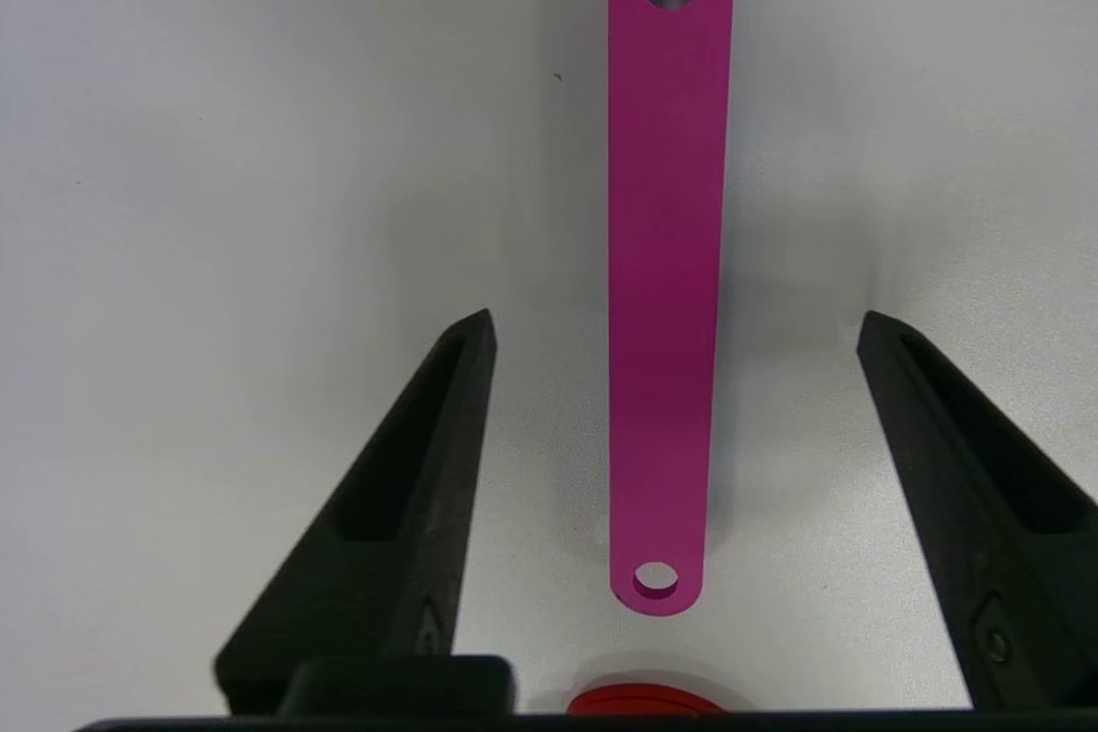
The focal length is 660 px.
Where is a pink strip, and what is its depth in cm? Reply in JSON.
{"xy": [670, 44], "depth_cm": 9.8}
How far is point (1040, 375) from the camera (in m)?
0.13
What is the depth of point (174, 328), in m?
0.15
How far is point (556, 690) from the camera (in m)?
0.17
